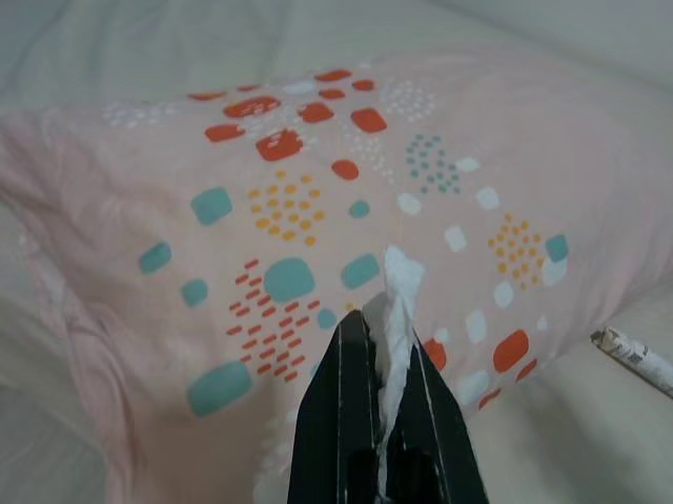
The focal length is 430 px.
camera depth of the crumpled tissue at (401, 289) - 8.7 cm.
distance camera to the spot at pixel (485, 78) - 42.3 cm.
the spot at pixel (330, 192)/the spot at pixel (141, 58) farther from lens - The spot at pixel (141, 58).
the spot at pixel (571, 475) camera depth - 33.6 cm.
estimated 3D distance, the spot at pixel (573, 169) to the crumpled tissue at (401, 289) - 35.9 cm.
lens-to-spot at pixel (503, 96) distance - 40.9 cm.
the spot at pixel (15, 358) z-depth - 39.9 cm.
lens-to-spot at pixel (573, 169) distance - 37.7 cm.
